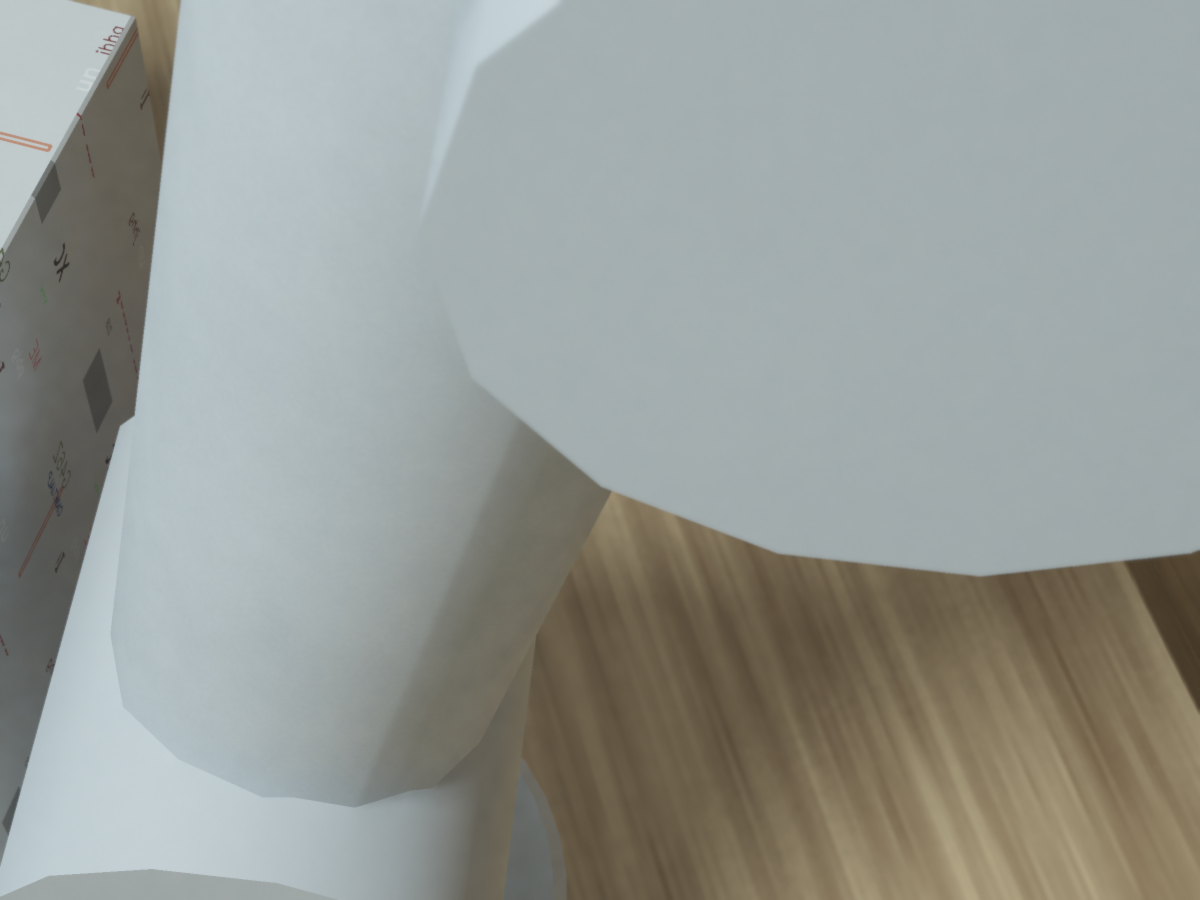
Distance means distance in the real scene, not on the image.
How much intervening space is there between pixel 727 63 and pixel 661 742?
456mm

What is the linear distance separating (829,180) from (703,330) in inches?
1.01

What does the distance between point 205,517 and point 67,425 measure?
19.6 centimetres

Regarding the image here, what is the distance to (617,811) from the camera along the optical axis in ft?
1.93

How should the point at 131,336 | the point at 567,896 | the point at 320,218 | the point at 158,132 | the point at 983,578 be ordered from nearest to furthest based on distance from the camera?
the point at 320,218 < the point at 131,336 < the point at 567,896 < the point at 983,578 < the point at 158,132

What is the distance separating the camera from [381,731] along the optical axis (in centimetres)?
35.2

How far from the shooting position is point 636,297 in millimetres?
190

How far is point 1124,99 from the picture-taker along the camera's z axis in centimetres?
16.2

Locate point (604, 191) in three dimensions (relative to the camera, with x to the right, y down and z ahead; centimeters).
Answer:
(0.0, -2.3, 17.8)

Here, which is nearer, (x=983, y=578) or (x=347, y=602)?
(x=347, y=602)

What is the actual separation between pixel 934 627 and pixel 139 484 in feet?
1.15

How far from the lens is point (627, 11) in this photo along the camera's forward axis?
0.521 ft

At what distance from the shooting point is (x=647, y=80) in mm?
165

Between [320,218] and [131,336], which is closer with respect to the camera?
[320,218]

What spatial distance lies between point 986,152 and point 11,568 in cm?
35.9

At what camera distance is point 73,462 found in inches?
19.74

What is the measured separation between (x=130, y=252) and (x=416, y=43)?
31.3 centimetres

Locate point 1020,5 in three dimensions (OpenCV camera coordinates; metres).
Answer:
(0.033, -0.035, 0.154)

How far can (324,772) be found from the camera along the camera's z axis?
36.8cm

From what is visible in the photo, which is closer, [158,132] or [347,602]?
[347,602]

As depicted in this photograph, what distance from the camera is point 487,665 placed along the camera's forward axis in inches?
13.66

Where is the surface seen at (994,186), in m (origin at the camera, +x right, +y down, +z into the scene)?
(0.034, -0.023, 0.172)

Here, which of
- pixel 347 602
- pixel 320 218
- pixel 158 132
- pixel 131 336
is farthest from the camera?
pixel 158 132
